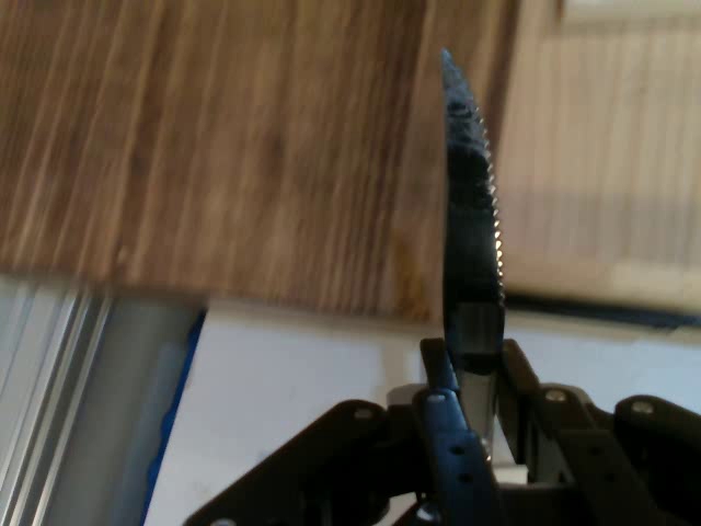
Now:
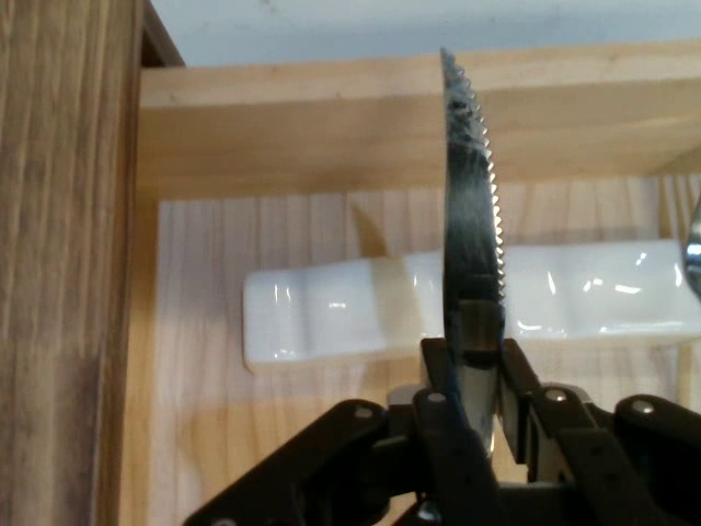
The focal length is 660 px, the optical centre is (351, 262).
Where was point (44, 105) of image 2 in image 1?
out of view
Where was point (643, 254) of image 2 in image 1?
out of view
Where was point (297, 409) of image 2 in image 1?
[585, 47]
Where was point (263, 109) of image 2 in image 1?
out of view
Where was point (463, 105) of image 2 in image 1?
moved
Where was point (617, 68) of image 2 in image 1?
out of view
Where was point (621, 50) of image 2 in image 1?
out of view
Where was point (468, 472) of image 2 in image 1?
on the gripper
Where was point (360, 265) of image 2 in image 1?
out of view
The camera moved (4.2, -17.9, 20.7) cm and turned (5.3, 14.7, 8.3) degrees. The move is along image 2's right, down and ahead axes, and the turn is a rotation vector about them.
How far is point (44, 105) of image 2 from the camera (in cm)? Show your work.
In image 1: out of view, so can't triangulate
Depth by eye ≈ 20.5 cm
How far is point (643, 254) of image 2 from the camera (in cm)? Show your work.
In image 1: out of view, so can't triangulate
Depth by eye ≈ 27.6 cm
